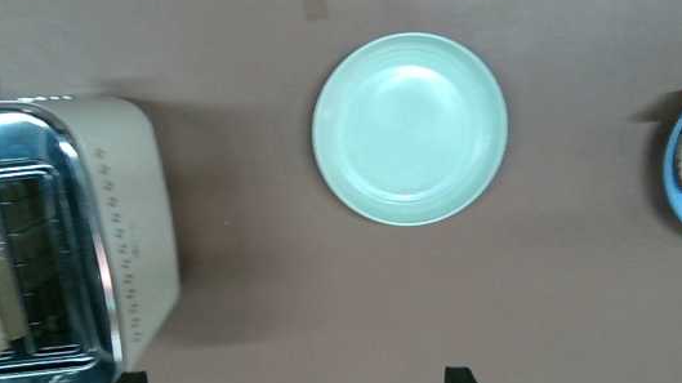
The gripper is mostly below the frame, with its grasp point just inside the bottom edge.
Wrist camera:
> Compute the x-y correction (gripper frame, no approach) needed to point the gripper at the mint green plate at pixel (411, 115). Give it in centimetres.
The in-plane displacement from the gripper axis to the mint green plate at pixel (411, 115) amounts to 9.5 cm right and 11.0 cm up.
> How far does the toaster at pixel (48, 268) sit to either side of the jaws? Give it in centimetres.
For the toaster at pixel (48, 268): 22.1 cm left.
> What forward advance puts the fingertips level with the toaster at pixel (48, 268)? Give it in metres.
About 0.238 m along the axis.
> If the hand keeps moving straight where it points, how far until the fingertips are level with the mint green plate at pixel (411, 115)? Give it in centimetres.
37.7 cm.
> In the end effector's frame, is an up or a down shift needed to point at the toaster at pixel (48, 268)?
To aim directly at the toaster at pixel (48, 268), the end effector must shift, in its own frame, down.
